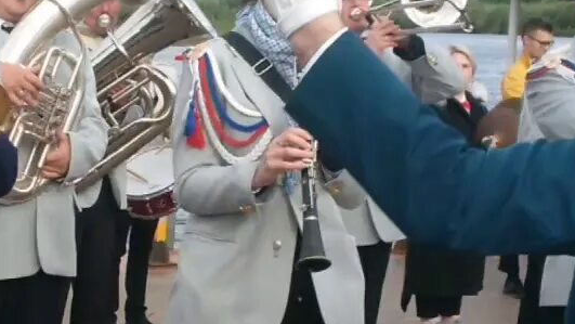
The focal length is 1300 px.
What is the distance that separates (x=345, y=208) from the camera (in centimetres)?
428

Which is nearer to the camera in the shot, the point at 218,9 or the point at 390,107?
the point at 390,107

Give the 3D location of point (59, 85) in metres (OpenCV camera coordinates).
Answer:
(-0.84, -0.28, 4.71)

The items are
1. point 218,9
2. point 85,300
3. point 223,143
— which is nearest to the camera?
point 223,143

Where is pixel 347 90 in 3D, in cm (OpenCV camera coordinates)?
(9, -11, 201)

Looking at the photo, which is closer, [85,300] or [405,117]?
[405,117]

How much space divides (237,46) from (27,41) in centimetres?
95

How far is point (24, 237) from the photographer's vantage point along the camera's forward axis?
4682 mm

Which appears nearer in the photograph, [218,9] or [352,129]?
[352,129]

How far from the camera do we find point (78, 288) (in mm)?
6697

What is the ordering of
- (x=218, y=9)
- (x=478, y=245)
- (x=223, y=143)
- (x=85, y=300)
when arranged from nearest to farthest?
1. (x=478, y=245)
2. (x=223, y=143)
3. (x=218, y=9)
4. (x=85, y=300)

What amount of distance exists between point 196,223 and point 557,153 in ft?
7.17

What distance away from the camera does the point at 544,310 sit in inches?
213

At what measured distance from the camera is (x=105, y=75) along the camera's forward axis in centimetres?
549

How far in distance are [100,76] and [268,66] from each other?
5.39ft

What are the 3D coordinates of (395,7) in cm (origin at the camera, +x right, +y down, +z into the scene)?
(39, -56, 481)

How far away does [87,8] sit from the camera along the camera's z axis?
189 inches

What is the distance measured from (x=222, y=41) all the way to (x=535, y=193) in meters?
2.26

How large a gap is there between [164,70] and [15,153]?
255 cm

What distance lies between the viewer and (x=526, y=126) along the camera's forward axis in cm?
512

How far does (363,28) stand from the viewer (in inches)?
182

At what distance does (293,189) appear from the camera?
3957mm

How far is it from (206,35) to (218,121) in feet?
2.85
